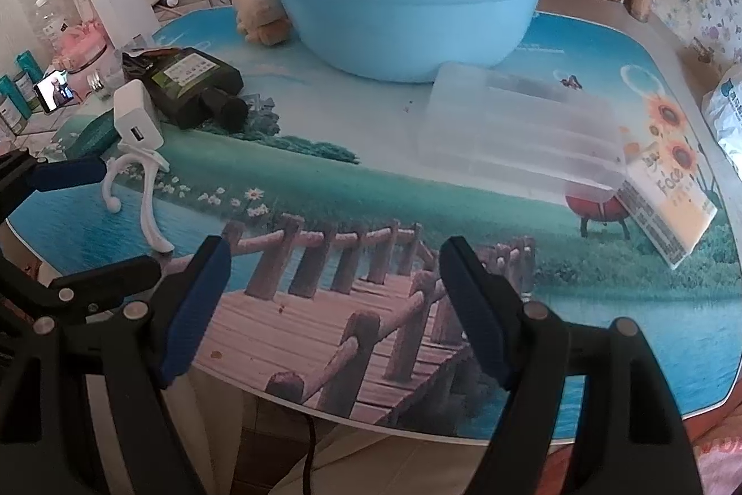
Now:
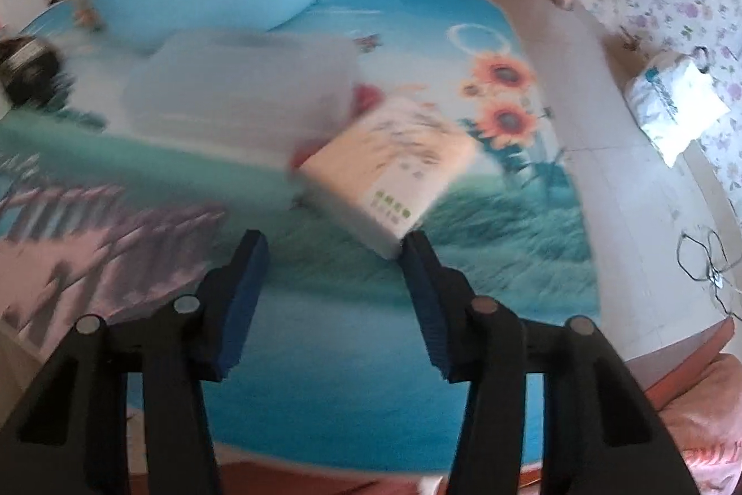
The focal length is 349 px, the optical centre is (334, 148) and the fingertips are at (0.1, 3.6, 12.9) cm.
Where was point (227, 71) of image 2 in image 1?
[518, 116]
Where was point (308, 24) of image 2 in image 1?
[516, 62]
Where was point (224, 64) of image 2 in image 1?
[512, 108]
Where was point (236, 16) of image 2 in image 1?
[467, 54]
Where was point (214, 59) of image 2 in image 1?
[498, 101]
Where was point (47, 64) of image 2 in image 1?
[225, 82]
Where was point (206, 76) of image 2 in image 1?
[500, 118]
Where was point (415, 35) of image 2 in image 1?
[601, 77]
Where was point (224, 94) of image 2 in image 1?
[525, 139]
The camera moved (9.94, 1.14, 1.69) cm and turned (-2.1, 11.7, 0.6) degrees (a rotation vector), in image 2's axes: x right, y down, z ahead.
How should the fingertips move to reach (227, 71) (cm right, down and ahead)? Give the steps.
Match in image 1: (518, 116)
Lens distortion: too large to triangulate
Estimated depth ≈ 14.0 cm
Right of the camera ≈ -4.5 cm
Down from the camera ≈ -3.3 cm
From the fingertips = (right, down, depth) - fingertips = (-4.5, -3.3, 14.0) - (0.1, 3.6, 12.9) = (-4.6, -6.9, 1.1) cm
Would the fingertips close on that exact spot? no
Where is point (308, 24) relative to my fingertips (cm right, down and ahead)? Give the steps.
Match in image 1: (516, 62)
Lens distortion: too large to triangulate
Estimated depth ≈ 22.0 cm
Right of the camera ≈ -1.7 cm
Down from the camera ≈ -8.2 cm
From the fingertips = (right, down, depth) - fingertips = (-1.7, -8.2, 22.0) - (0.1, 3.6, 12.9) = (-1.8, -11.8, 9.1) cm
Would the fingertips close on that exact spot? no
